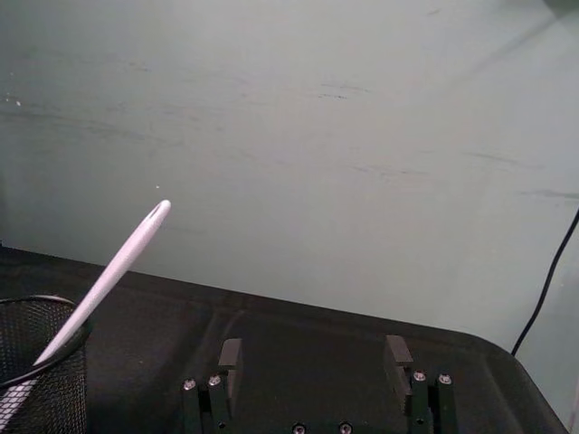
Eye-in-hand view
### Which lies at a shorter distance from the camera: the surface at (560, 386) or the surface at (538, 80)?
the surface at (538, 80)

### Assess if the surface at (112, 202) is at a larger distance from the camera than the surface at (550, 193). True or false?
true

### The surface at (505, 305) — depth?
74.2 cm

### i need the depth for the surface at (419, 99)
64.7 cm

